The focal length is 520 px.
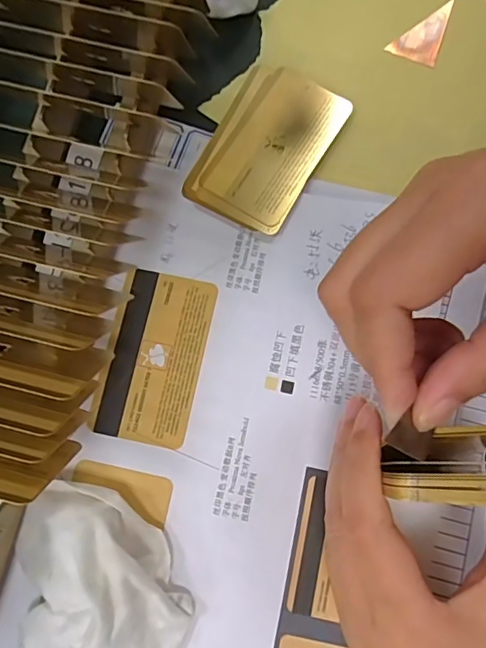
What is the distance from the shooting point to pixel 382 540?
0.18 m

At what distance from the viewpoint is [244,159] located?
0.29 meters

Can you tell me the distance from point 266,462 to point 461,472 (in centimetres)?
10.5

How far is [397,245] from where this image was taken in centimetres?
15.6

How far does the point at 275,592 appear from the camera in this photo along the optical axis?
0.796 feet

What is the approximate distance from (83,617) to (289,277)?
187 millimetres

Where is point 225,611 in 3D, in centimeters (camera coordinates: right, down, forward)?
(-0.8, 13.5, 24.2)

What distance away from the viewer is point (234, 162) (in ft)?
0.94

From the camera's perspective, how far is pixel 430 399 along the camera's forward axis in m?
0.16

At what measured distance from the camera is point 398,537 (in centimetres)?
18.5

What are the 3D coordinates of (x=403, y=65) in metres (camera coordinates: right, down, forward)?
(0.092, -0.149, 0.306)

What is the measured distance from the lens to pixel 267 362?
0.876 feet

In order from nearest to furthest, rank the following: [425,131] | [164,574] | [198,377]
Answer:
1. [164,574]
2. [198,377]
3. [425,131]

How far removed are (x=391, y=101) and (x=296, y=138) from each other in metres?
0.06

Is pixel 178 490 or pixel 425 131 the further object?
pixel 425 131

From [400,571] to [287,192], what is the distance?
19.1 cm

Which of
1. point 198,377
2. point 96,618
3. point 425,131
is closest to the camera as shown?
point 96,618

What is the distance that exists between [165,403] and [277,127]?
0.16 m

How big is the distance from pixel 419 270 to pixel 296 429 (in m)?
0.13

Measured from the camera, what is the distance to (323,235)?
282mm

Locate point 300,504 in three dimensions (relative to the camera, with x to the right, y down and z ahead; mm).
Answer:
(28, 89, 255)

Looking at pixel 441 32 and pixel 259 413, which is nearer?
pixel 259 413

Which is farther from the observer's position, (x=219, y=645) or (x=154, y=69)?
(x=154, y=69)
